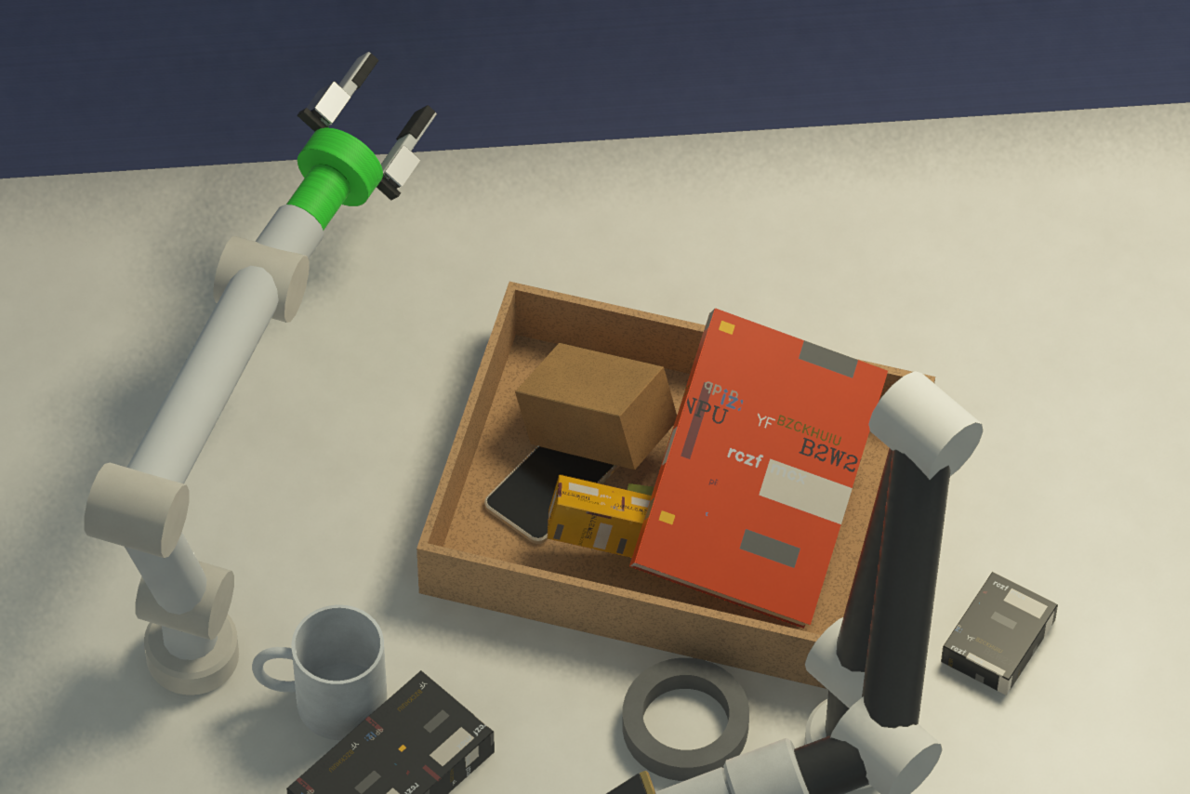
What distance is there between the point at (1067, 287) and the mug at pixel (332, 669) in meters? Number only. -> 0.79
How far back from the lens is the box at pixel (597, 405) in meters? Number only. -> 4.21
Give me the depth of the book at pixel (759, 469). I need it in meters. Number only. -> 4.17
Estimate depth: the point at (1148, 100). I need it in meters. Number only. -> 4.53
What's the depth to the mug at pixel (332, 669) in meters? Number only. -> 4.17
How far into the scene is the point at (803, 493), counting from the camera in meters? Number only. -> 4.17
Can you measure the point at (1148, 100) to the point at (65, 54) in meters? Number only. -> 1.04
the depth at the point at (1067, 287) in meters? Number only. -> 4.41
